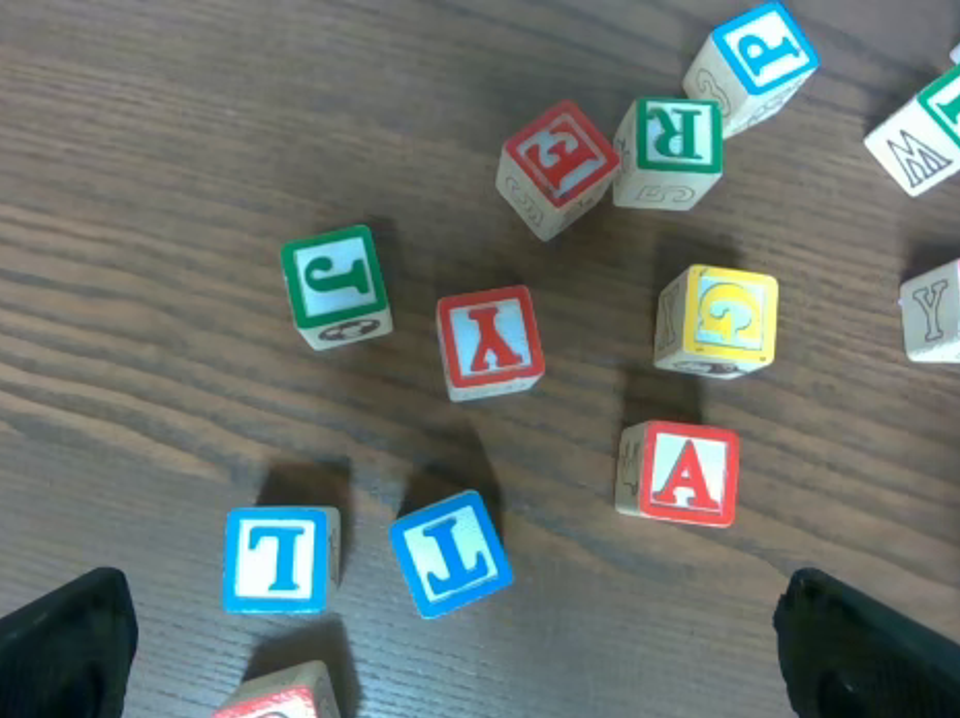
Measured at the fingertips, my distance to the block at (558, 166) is 0.17 metres.
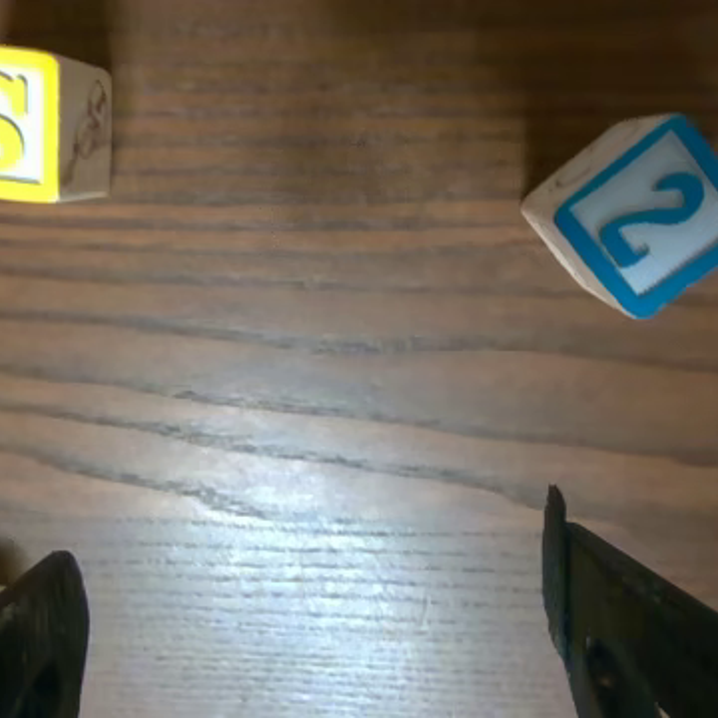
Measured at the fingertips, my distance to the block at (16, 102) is 0.11 metres.
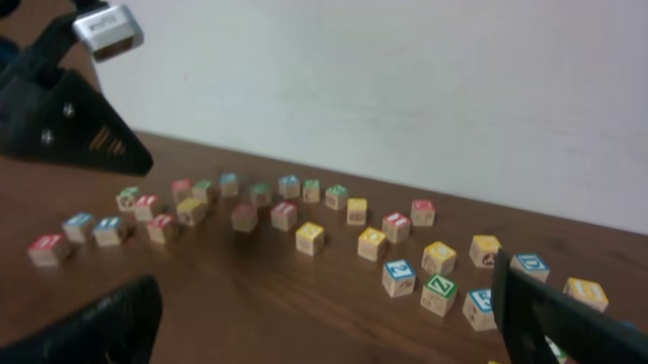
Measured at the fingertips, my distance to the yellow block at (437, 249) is 0.37 metres.
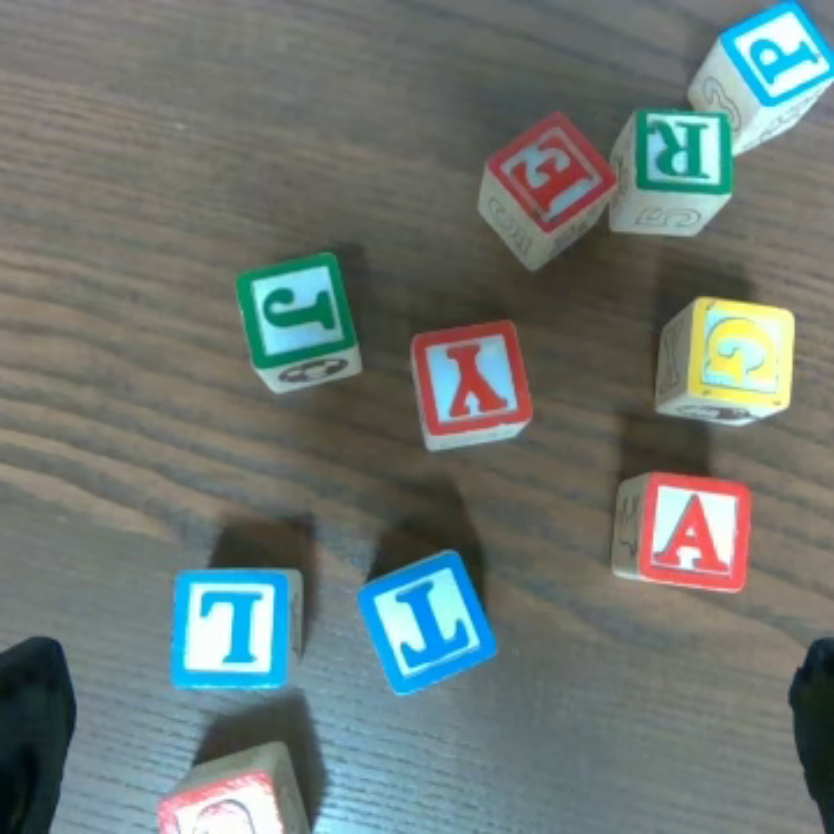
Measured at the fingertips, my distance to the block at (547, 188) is 0.17 metres.
